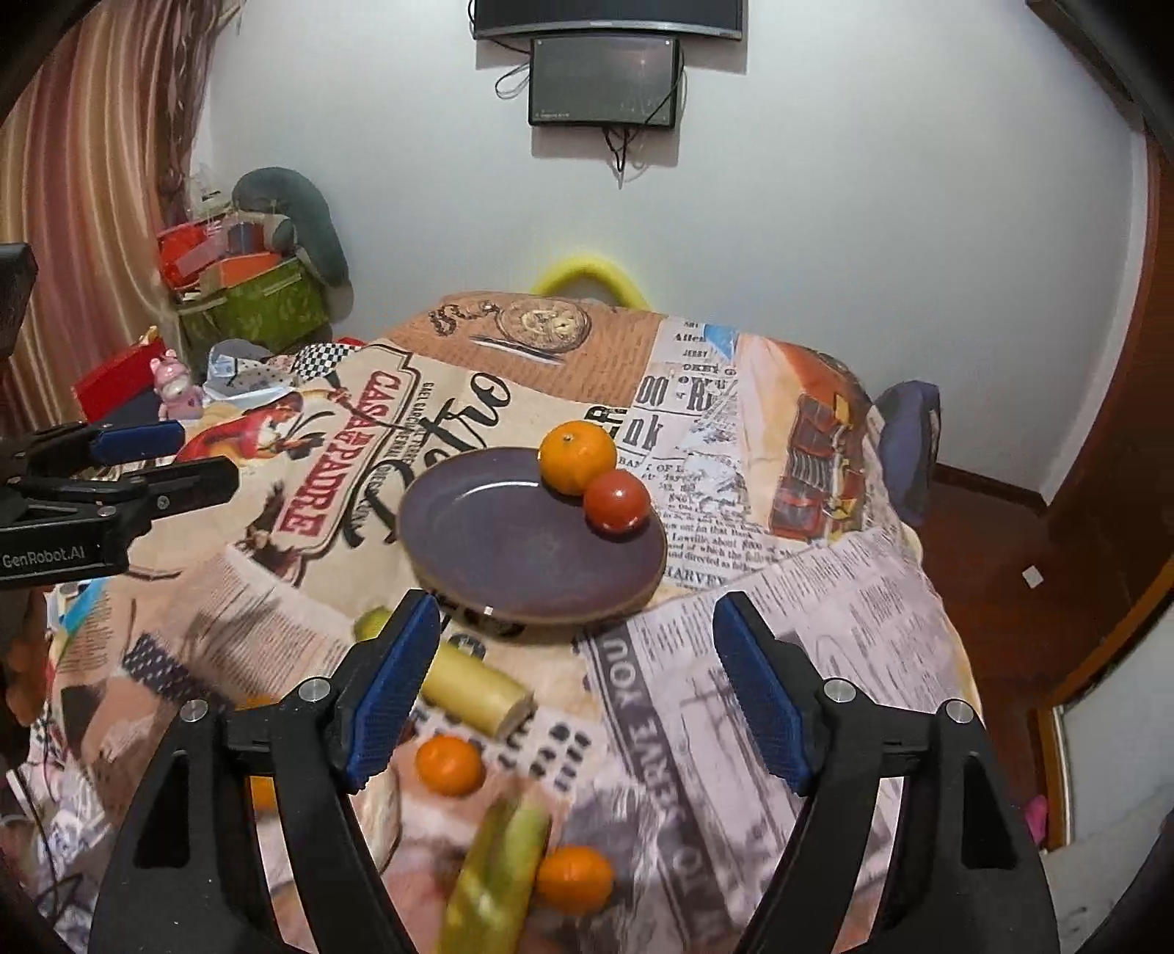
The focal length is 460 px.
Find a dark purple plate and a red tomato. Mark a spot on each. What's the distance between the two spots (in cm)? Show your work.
Dark purple plate: pixel (500, 544), depth ≈ 32.3 cm
Red tomato: pixel (617, 501), depth ≈ 32.6 cm
Gap in the image plane ≈ 9.0 cm
Depth gap = 32.6 - 32.3 = 0.3 cm
Straight-line distance = sqrt(gap in the image plane^2 + depth gap^2) = sqrt(9.0^2 + 0.3^2) = 9.0 cm
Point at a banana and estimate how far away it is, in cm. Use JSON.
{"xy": [474, 687], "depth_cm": 21.6}
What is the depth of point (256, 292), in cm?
109.6
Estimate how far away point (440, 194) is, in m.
1.154
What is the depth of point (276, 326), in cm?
123.1
